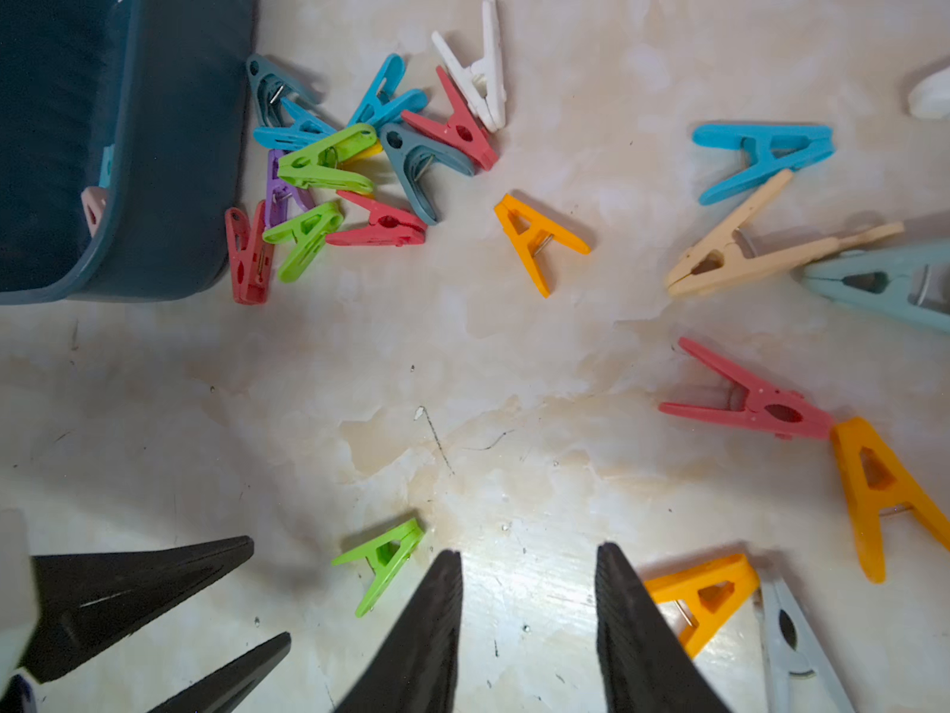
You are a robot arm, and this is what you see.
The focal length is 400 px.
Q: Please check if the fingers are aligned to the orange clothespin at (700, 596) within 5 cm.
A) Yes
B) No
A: B
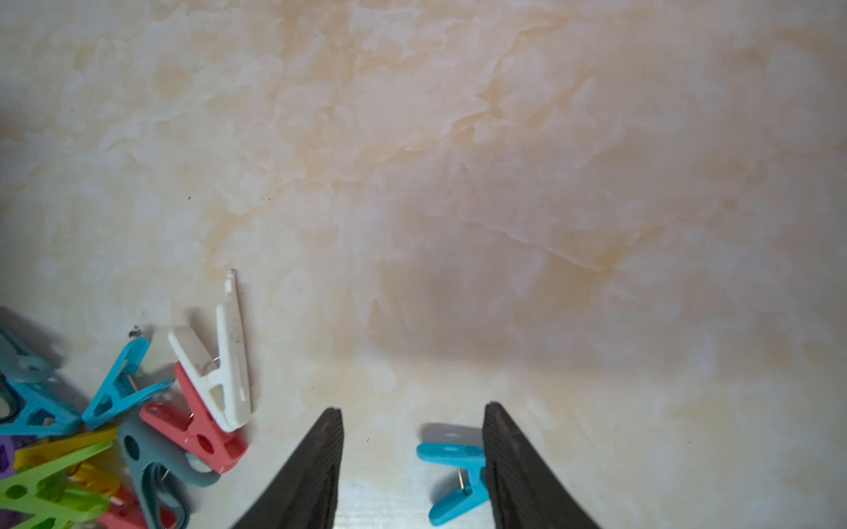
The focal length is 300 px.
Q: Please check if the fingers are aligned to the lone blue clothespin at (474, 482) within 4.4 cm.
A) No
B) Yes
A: A
